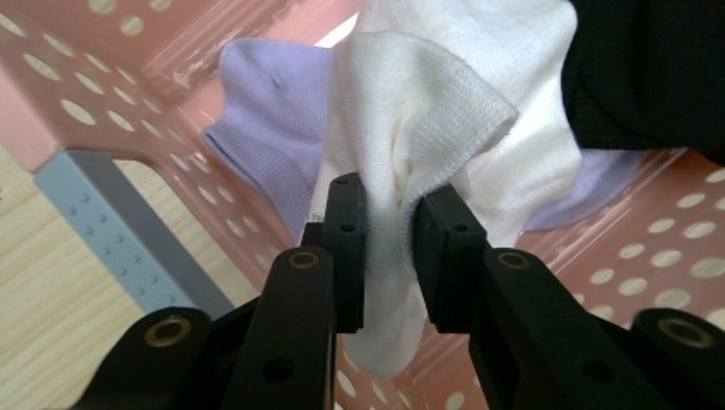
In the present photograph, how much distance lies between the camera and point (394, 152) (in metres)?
0.102

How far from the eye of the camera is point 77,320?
0.550 feet

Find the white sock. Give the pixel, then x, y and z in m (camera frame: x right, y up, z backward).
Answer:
(426, 128), at (0.017, 0.020, -0.098)

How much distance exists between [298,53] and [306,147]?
0.133 feet

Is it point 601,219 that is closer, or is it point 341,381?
point 341,381

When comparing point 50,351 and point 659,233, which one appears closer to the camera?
point 659,233

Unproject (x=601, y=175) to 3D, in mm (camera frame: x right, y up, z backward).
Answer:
(102, 13, -158)

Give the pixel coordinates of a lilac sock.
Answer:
(265, 110)

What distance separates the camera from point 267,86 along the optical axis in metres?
0.150

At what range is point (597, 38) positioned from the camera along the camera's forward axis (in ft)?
0.467

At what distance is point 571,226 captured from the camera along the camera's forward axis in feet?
0.538

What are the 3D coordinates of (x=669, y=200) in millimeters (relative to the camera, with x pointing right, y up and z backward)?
(127, 2, -153)

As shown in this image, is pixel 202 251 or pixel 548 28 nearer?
pixel 548 28

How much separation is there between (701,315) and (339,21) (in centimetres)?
16.5

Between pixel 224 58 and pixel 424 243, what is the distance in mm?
108

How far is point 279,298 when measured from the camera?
6.4cm

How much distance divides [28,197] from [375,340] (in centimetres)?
17.1

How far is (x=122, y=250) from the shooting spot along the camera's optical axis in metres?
0.083

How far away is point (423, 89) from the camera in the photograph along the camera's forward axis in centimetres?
9.8

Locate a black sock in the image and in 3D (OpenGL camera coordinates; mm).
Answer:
(650, 69), at (107, 51, -137)
